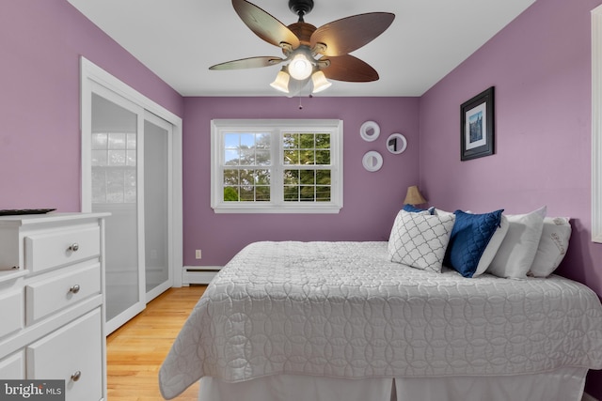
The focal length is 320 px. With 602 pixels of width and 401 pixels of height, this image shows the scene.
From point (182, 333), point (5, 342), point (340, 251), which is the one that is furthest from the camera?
point (340, 251)

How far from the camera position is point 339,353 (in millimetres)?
1524

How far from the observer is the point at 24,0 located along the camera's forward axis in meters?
1.78

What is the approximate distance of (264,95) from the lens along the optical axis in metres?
4.07

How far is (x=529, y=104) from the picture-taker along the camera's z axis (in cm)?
219

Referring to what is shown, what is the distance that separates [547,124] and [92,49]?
3204mm

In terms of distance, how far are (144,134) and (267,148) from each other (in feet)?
4.93

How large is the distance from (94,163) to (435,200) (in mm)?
3448

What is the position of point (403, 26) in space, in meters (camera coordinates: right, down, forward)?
(0.77, -1.32, 2.41)

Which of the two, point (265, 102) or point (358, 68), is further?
point (265, 102)

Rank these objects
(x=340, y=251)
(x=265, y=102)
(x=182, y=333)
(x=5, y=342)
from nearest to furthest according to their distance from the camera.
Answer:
(x=5, y=342) < (x=182, y=333) < (x=340, y=251) < (x=265, y=102)

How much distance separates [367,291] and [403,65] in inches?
96.9

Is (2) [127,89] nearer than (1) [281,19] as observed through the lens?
No

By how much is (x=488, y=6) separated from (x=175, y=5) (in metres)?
2.12

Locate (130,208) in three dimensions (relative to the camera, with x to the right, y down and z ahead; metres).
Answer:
(-1.62, 0.08, 3.02)

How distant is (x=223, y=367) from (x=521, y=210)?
86.5 inches

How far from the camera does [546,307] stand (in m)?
1.58

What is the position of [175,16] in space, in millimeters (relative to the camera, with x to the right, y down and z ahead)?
(-897, -1317, 2273)

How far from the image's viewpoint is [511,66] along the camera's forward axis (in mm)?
2375

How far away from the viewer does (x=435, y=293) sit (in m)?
1.59

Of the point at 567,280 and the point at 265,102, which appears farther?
the point at 265,102

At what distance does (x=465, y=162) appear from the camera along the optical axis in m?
3.07

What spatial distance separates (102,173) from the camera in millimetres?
2605
